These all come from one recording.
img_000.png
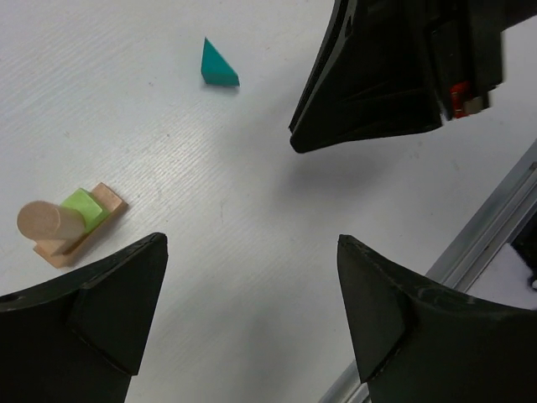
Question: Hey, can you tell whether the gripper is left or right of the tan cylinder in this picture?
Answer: right

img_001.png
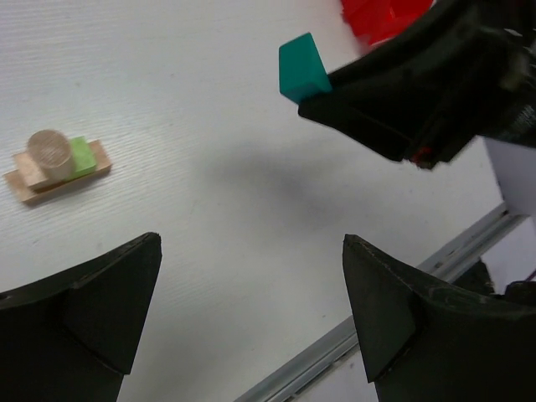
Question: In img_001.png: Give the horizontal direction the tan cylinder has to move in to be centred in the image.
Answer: right

